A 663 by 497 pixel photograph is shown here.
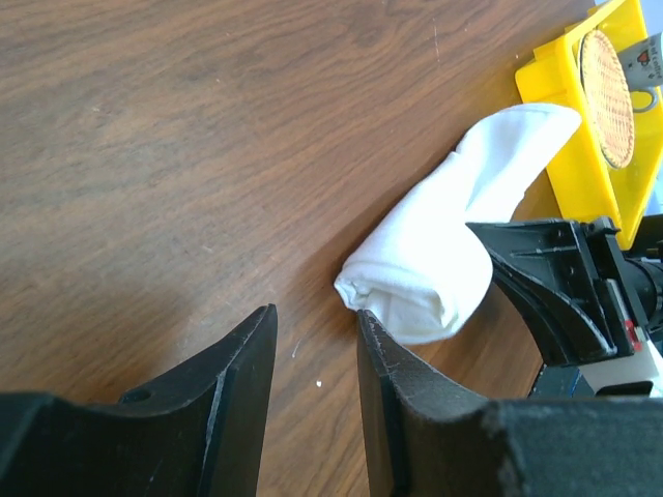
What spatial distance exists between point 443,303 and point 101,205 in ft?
0.57

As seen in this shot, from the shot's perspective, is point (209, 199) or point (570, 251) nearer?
point (209, 199)

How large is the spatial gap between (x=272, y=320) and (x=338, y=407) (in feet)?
0.45

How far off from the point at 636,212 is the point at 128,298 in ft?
1.89

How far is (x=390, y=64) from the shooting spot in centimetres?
31.0

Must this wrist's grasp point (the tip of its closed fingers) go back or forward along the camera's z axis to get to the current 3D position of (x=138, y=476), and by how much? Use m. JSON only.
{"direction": "back", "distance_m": 0.098}

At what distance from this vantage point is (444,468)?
4.5cm

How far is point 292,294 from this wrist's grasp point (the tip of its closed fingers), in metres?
0.09

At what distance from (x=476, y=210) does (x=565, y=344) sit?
0.374 feet

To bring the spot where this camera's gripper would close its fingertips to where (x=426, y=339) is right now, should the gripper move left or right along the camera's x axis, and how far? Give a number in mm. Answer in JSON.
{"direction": "right", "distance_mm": 60}

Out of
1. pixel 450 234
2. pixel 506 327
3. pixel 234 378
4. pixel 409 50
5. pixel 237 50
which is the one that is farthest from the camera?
pixel 506 327

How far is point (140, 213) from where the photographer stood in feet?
0.61

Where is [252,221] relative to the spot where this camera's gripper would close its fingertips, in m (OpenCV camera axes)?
(-0.039, -0.041, 0.074)

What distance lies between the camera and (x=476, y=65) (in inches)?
15.55

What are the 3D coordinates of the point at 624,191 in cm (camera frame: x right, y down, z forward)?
(39.4, -8.4, 55.0)

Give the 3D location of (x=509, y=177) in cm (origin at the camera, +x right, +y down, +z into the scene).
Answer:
(13.4, -5.8, 31.4)

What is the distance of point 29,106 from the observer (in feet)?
0.53

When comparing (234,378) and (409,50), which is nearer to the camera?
(234,378)

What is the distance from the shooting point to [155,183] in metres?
0.19

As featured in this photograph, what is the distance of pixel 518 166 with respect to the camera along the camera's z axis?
1.032ft

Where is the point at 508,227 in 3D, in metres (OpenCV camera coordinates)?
(0.124, -0.018, 0.293)

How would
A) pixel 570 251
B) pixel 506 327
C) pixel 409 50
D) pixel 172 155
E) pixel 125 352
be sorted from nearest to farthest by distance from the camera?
pixel 125 352 → pixel 172 155 → pixel 570 251 → pixel 409 50 → pixel 506 327

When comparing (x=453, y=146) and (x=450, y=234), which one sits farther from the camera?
(x=453, y=146)

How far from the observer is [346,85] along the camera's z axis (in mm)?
278

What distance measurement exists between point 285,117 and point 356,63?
8.3cm

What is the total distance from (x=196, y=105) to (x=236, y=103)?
2.4cm

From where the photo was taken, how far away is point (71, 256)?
0.547ft
